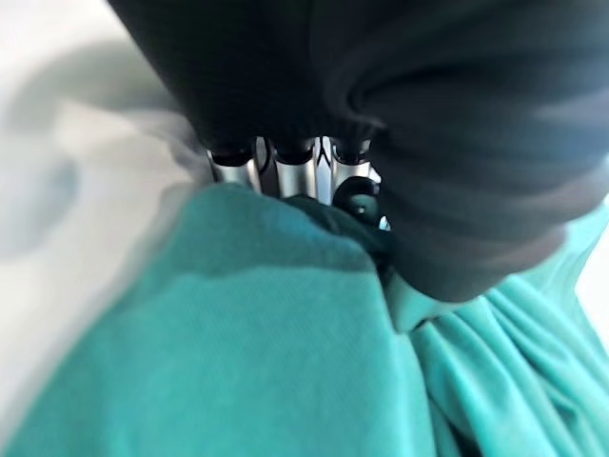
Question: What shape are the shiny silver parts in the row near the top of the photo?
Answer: They are shaped like short, upright cylinders.

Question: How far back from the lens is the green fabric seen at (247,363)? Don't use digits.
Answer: one hundred six millimetres

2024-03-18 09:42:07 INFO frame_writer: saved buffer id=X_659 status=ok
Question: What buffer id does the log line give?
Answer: X_659

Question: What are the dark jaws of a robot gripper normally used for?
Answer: Gripping and holding objects

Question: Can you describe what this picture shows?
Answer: It is a close-up of teal-green fabric bunched up beneath dark gripper parts, with a row of silver cylinders behind it and a pale, blurry area to the left.

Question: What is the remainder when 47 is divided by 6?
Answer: 5

